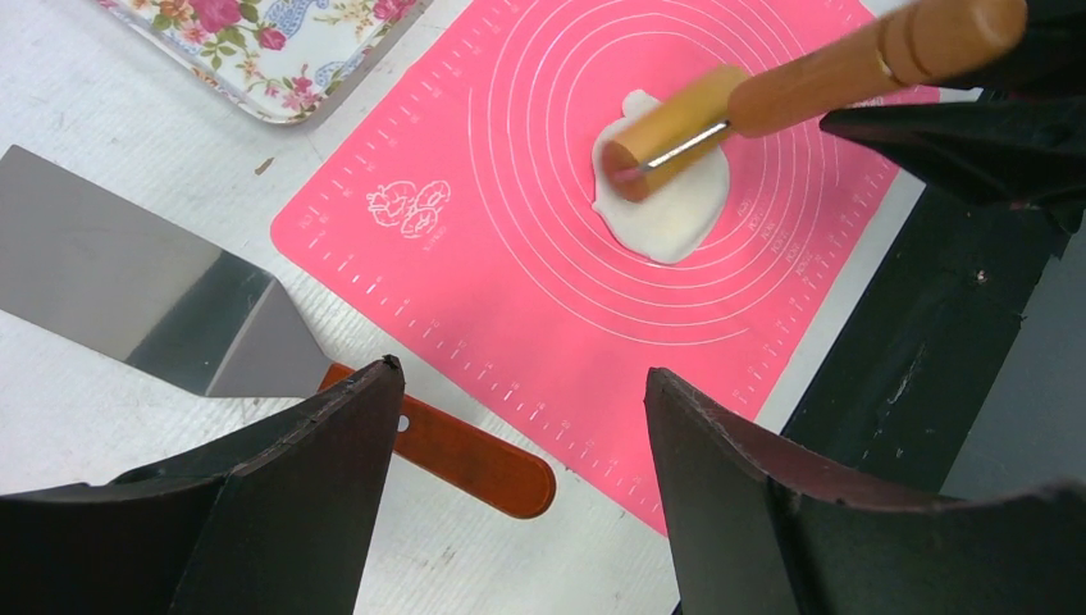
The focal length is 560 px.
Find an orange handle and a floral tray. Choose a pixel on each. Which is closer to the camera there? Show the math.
Orange handle: pixel (469, 458), depth ≈ 22.9 cm
Floral tray: pixel (273, 50), depth ≈ 29.5 cm
Compare the depths: 22.9 < 29.5
Closer: orange handle
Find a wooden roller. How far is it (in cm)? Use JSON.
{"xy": [936, 39], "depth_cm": 18.6}
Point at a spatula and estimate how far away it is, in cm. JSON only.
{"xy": [122, 282], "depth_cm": 27.1}
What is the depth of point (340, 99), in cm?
30.6
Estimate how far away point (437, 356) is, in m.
0.310
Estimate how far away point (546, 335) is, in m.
0.328
